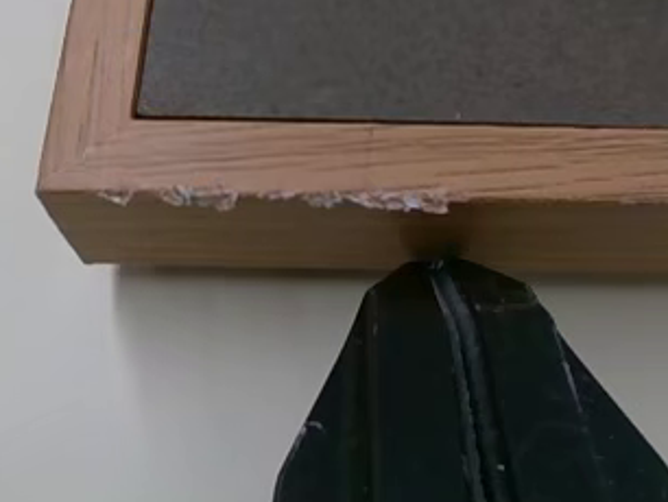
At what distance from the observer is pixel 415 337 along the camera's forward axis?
7.4 cm

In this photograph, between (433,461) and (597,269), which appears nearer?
(433,461)

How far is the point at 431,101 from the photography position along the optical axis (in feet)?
0.30

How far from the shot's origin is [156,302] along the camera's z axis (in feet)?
0.35

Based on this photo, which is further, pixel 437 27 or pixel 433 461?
pixel 437 27

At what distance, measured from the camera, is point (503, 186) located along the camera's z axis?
0.282 feet

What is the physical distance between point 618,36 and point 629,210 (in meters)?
0.02

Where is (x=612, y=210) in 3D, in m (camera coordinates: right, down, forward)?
(0.029, -0.004, 0.088)

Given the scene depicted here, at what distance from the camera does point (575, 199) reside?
8.6 cm

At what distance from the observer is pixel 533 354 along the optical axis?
0.234 ft

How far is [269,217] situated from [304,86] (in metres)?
0.01

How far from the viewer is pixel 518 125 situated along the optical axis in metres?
0.09

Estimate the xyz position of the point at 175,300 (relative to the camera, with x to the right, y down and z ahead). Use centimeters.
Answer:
(-1.9, 0.6, 10.5)

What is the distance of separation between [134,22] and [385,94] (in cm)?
2.9

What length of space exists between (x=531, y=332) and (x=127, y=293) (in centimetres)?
5.4

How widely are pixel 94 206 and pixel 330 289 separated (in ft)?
0.09

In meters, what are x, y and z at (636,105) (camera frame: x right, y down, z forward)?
(0.033, -0.016, 0.093)

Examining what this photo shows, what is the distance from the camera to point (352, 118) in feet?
0.30

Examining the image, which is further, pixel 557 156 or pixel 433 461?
pixel 557 156

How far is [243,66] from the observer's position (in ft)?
0.31

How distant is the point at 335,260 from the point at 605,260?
3.1 centimetres
